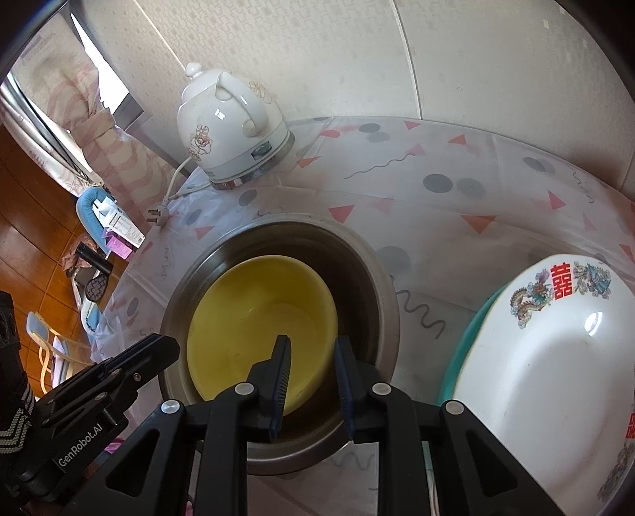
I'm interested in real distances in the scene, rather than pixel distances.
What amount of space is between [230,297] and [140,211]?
46.0 cm

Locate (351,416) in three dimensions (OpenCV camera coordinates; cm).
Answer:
(1.2, 4.5, 6.8)

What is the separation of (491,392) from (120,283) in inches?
19.86

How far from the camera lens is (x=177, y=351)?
0.142 m

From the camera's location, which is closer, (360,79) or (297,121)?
(360,79)

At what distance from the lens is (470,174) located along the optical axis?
199mm

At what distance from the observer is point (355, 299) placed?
13.9 centimetres

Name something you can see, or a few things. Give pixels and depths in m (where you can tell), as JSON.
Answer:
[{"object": "white floral kettle", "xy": [230, 131], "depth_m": 0.256}, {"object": "teal plate", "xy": [460, 349], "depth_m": 0.126}, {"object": "yellow bowl", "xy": [258, 318], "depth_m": 0.185}, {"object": "big steel bowl", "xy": [377, 278], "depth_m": 0.128}, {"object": "white dragon-pattern dish", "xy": [556, 357]}]

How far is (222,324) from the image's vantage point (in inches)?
7.07

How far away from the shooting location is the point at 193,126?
0.243m

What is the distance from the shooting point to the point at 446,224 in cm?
18.4

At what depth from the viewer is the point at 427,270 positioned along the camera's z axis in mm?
171

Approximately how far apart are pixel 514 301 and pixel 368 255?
8.8 cm

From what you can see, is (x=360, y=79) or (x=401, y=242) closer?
(x=401, y=242)

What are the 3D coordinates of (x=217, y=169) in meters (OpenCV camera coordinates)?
(-0.134, -0.151, 0.303)

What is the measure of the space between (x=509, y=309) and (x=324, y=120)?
375 millimetres

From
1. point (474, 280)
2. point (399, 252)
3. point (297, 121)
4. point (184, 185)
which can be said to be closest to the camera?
point (474, 280)

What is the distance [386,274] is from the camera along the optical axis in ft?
0.422
